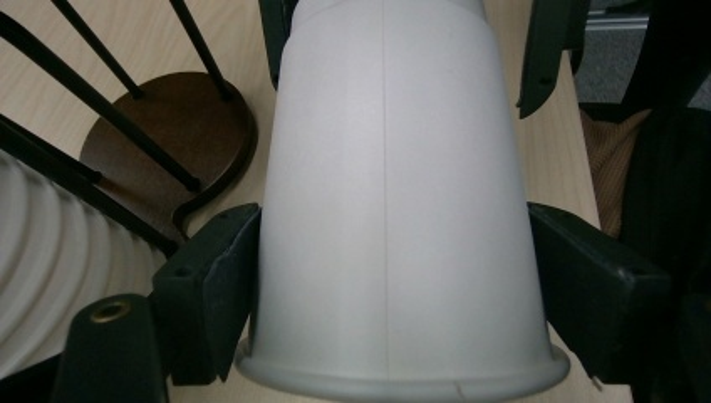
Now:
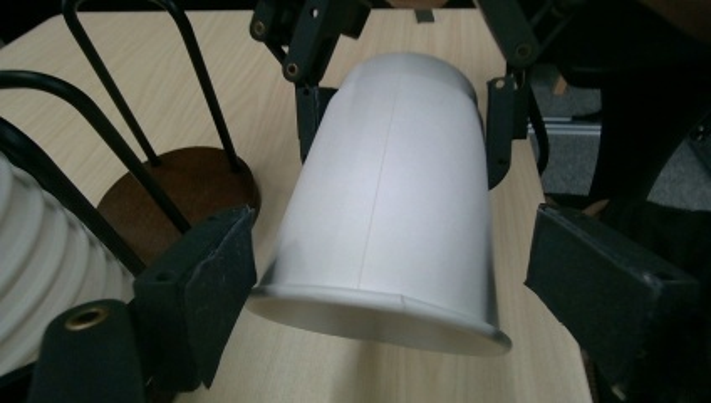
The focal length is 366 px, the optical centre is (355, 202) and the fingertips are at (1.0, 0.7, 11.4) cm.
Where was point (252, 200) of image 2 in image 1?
[248, 132]
